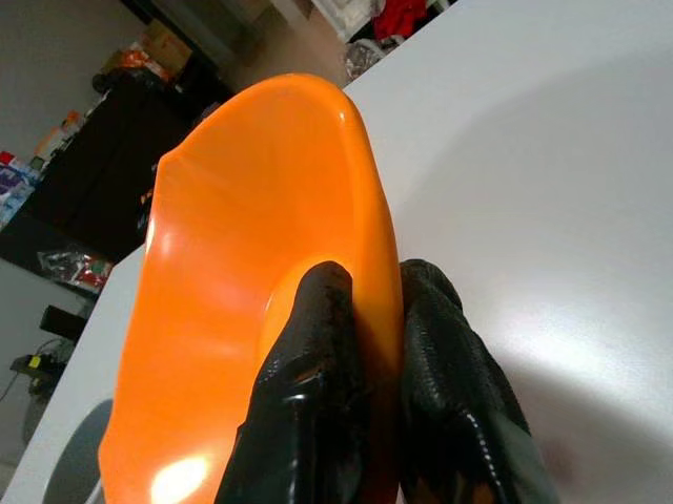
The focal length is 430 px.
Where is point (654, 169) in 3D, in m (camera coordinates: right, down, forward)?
(0.152, -0.037, 0.203)

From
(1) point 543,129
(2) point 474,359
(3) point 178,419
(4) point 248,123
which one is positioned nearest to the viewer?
(2) point 474,359

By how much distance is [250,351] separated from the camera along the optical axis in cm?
20.3

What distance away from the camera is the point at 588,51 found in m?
0.276

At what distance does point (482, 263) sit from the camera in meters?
0.242

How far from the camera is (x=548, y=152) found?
9.95 inches

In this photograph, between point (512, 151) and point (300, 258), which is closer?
point (300, 258)

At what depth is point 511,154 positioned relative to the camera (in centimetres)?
27.3

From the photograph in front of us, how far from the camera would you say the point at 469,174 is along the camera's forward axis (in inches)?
11.40

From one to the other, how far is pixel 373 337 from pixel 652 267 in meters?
0.168

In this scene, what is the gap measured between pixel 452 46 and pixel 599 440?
35.2 centimetres

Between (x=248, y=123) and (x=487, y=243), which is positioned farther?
(x=487, y=243)

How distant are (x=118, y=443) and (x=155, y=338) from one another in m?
0.049

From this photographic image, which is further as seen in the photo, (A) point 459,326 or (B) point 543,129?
(B) point 543,129

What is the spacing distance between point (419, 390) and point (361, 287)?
21 mm

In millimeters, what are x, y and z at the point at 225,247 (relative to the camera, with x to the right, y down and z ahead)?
(-53, 0, 204)

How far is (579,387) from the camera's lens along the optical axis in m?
0.176

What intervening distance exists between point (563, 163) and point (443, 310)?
8.35 inches

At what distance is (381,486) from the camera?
6.4cm

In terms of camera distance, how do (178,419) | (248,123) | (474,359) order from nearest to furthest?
(474,359), (248,123), (178,419)

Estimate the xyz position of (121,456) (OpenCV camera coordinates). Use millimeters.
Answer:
(-97, 94, 192)

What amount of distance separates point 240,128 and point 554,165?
185mm

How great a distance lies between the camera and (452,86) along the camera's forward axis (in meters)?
0.363
